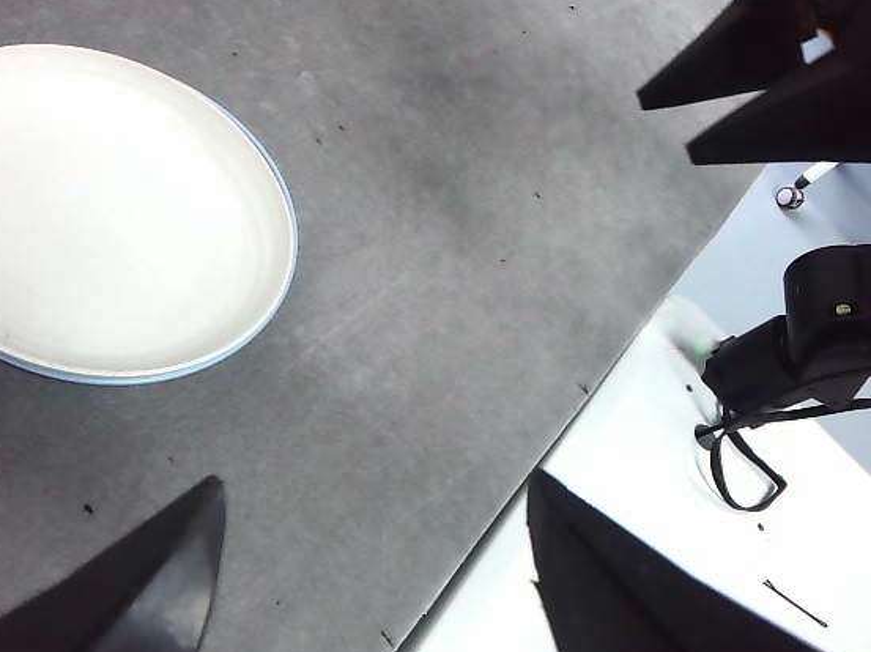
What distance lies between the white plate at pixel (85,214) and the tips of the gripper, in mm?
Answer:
323
